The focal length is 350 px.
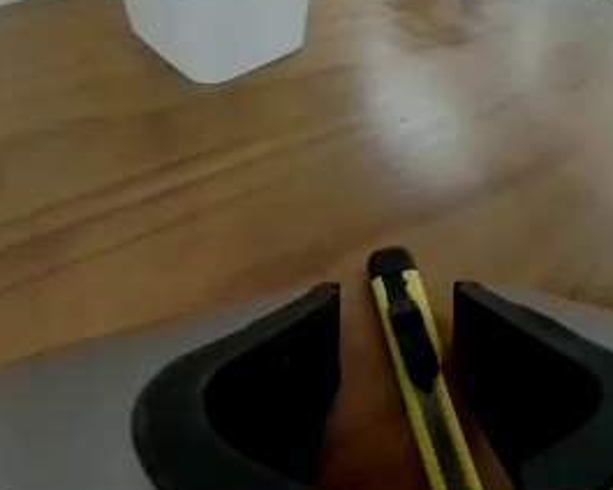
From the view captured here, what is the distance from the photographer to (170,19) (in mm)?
155

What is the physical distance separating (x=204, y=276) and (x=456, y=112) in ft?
0.49

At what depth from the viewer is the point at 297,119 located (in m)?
0.17

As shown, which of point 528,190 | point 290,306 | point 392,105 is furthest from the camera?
point 392,105

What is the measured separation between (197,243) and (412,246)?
0.261ft

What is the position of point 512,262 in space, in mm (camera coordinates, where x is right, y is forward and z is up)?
(79, 126, -11)

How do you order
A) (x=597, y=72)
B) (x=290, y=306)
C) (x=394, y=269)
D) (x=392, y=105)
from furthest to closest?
(x=597, y=72) → (x=392, y=105) → (x=394, y=269) → (x=290, y=306)

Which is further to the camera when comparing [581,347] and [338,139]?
[338,139]

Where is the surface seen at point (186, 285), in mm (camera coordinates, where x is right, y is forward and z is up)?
(-41, 127, -15)

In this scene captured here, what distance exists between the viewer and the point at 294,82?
18.5 cm

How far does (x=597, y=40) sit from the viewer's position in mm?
236

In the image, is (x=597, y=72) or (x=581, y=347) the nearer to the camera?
(x=581, y=347)

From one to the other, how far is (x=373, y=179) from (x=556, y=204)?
0.290 ft

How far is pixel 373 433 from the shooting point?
0.336ft

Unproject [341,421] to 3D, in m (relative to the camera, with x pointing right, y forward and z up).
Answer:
(0.008, 0.105, -0.052)

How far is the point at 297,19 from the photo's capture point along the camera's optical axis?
0.18m

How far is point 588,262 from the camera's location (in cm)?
12.2

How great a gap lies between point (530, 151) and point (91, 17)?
329mm

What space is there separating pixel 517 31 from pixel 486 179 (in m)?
0.21

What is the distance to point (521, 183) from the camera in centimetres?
14.5

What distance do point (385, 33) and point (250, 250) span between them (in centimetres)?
19.2

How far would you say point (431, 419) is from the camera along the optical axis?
98 mm
